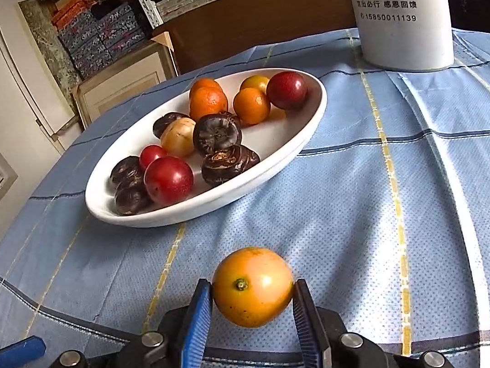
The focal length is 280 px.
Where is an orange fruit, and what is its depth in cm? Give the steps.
Position in the image: (252, 285)
Opposite edges: (223, 315), (280, 257)
Span in pixels = √((280 − 223)² + (315 − 257)²) = 81 px
Actual span ≈ 3.5 cm
Depth = focal length × actual span / span in pixels = 280 × 3.5 / 81 = 12.1 cm
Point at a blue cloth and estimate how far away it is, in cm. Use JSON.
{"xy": [447, 204], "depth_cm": 14.8}
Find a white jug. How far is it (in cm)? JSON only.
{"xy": [389, 19], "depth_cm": 24.8}
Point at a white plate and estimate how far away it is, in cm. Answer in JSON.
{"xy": [278, 153], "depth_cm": 17.5}
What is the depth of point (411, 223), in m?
0.151
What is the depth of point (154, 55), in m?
1.030
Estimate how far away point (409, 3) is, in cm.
21.7
